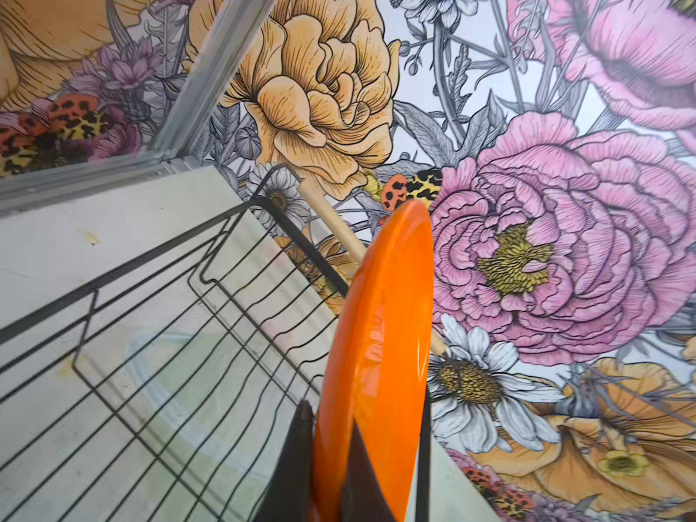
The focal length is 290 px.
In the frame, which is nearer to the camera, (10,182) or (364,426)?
(364,426)

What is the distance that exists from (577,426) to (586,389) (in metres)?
0.07

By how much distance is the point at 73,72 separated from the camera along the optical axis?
278 mm

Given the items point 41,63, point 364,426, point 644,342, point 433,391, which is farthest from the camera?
point 433,391

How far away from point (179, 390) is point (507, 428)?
0.55 metres

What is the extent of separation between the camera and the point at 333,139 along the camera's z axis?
437 mm

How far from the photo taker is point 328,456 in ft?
0.23

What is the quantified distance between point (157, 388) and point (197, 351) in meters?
0.06

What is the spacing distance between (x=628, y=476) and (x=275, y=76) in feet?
2.68

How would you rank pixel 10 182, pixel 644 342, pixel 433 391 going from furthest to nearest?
pixel 433 391 > pixel 644 342 > pixel 10 182

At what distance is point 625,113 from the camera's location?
1.128 ft

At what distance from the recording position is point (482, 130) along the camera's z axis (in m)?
0.38

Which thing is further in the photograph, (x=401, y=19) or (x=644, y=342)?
(x=644, y=342)

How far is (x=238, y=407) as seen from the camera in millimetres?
344

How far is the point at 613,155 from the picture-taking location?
36.2 centimetres

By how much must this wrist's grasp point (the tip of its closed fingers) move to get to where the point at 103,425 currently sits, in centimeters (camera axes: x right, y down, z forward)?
(-20.8, 8.9, 15.1)

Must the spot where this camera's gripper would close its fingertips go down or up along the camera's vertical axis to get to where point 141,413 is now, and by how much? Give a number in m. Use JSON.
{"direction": "down", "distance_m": 0.090}

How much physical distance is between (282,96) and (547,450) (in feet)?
2.34

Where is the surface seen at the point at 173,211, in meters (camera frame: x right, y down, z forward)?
(-0.255, -0.067, 0.404)

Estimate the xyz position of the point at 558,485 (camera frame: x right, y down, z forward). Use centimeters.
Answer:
(37.8, 38.1, 58.1)

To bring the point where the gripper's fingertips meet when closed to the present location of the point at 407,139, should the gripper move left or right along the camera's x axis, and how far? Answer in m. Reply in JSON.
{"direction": "right", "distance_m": 0.089}

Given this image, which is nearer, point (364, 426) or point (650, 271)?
point (364, 426)

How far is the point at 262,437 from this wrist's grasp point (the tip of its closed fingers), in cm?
30.8

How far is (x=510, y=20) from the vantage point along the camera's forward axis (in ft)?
1.09

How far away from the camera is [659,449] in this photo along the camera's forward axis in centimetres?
49.4

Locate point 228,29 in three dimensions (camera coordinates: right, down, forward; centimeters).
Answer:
(-16.6, -29.9, 38.3)

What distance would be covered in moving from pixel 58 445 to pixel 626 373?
2.210 feet
